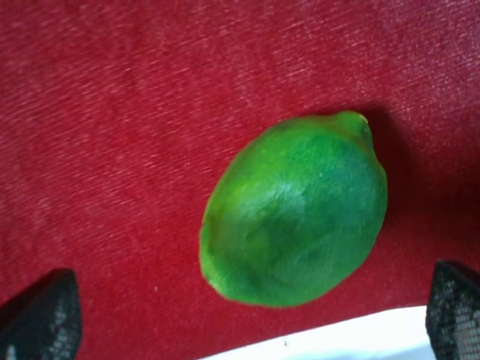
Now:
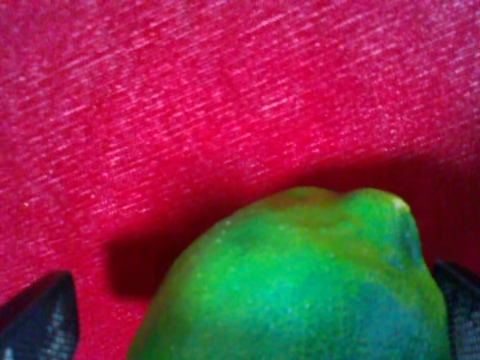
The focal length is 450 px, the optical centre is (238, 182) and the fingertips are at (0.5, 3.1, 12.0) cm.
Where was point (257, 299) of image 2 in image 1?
[290, 147]
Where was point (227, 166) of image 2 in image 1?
[264, 109]
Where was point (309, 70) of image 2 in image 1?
[316, 53]
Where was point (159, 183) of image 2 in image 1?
[222, 119]
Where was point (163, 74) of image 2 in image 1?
[234, 52]
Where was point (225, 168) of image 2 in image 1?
[263, 111]
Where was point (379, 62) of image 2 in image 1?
[356, 50]
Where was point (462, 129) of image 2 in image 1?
[402, 91]
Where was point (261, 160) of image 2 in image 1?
[285, 106]
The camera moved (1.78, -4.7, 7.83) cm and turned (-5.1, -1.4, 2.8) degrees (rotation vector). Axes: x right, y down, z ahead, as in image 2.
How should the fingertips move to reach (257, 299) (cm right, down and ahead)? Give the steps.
Match in image 1: (290, 147)
Lens distortion: small
Corrected for the turn = (290, 147) rotated by (5.1, 1.4, -2.8) degrees = (299, 103)
Disparity in y = 103 - 299 = -196 px
Pixels from centre = 103 - 182 = -79 px
Depth = (focal length * move down - pixels from centre * move ahead) / disparity = (450 * (-4.7) - (-79) * 7.83) / (-196) = (-2115 - (-618.57)) / (-196) = -1496.43 / (-196) = 7.6 cm
Right of the camera = (x - centre x) * depth / focal length = (257 - 238) * 7.6 / 450 = 0.3 cm
Down from the camera = (y - centre y) * depth / focal length = (299 - 182) * 7.6 / 450 = 2.0 cm
From the fingertips = (right, down, depth) - fingertips = (0.3, 2.0, 7.6) - (0.5, 3.1, 12.0) = (-0.2, -1.1, -4.4) cm
Between the fingers? no
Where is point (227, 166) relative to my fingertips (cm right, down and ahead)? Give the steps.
Match in image 1: (264, 109)
Lens distortion: small
Corrected for the turn = (264, 109) rotated by (5.1, 1.4, -2.8) degrees = (271, 66)
Disparity in y = 66 - 166 = -100 px
Pixels from centre = 66 - 182 = -116 px
Depth = (focal length * move down - pixels from centre * move ahead) / disparity = (450 * (-4.7) - (-116) * 7.83) / (-100) = (-2115 - (-908.28)) / (-100) = -1206.72 / (-100) = 12.1 cm
Right of the camera = (x - centre x) * depth / focal length = (227 - 238) * 12.1 / 450 = -0.3 cm
Down from the camera = (y - centre y) * depth / focal length = (166 - 182) * 12.1 / 450 = -0.4 cm
From the fingertips = (right, down, depth) - fingertips = (-0.3, -0.4, 12.1) - (0.5, 3.1, 12.0) = (-0.8, -3.5, 0.1) cm
Between the fingers? no
